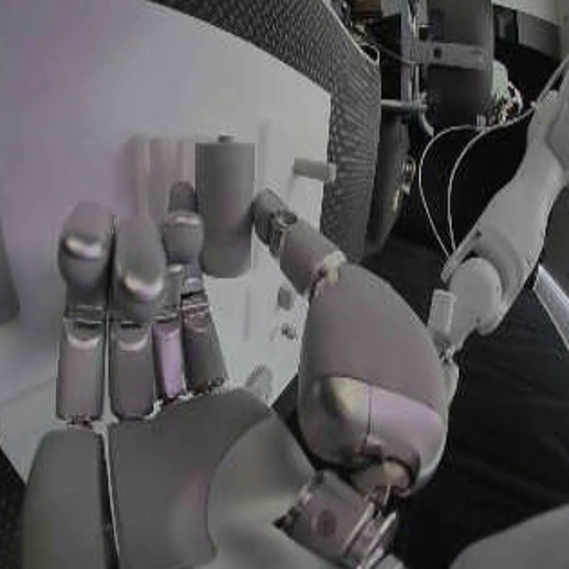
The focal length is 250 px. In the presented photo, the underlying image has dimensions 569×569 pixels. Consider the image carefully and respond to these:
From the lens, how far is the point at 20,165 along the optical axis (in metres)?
0.056

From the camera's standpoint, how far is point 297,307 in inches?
13.90

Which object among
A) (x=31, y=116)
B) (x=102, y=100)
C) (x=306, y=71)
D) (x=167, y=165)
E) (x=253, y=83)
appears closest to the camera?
(x=31, y=116)

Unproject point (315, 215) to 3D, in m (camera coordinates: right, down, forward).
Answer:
(0.044, -0.074, 0.328)

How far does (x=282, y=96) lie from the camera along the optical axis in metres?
0.202

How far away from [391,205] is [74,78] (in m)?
1.569

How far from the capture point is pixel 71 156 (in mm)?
76

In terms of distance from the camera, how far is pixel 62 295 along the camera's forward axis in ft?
0.301

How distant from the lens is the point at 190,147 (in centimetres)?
13.5

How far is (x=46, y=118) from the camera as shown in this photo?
0.060 m

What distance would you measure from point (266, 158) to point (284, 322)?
0.616 ft

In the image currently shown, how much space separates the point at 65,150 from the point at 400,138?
5.003 ft

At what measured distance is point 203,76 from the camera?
12.7 centimetres

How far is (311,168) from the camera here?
0.748 feet

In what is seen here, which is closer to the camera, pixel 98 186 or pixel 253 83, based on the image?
pixel 98 186

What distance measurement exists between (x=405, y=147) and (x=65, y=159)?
5.690 ft

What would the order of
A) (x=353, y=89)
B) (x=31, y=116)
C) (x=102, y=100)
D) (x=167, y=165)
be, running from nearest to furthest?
(x=31, y=116) < (x=102, y=100) < (x=167, y=165) < (x=353, y=89)

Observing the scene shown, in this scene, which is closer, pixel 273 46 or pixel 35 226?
pixel 35 226

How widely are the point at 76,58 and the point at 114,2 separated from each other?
0.034 metres

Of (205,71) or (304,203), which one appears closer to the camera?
(205,71)

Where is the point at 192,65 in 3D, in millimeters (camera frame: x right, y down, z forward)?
(-53, -110, 117)

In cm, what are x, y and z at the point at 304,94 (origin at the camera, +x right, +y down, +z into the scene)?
(2.9, -16.6, 23.6)

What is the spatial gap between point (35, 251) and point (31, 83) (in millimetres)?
65
